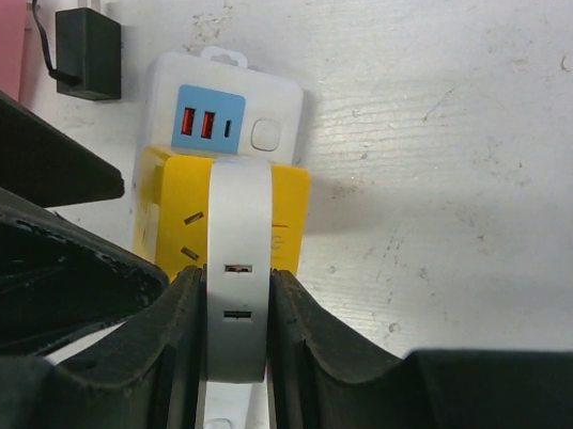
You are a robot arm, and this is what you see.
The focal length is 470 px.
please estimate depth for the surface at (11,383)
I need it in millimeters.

It's about 31 mm away.

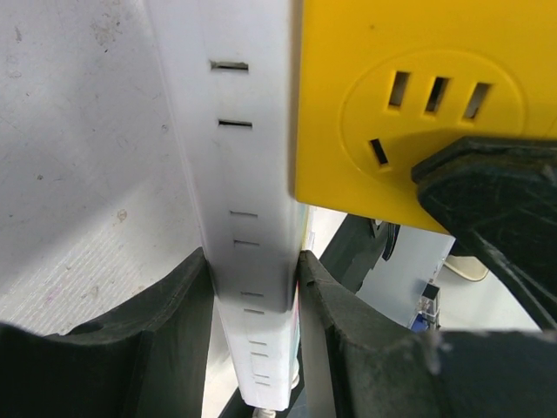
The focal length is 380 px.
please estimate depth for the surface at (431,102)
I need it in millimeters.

It's about 65 mm away.

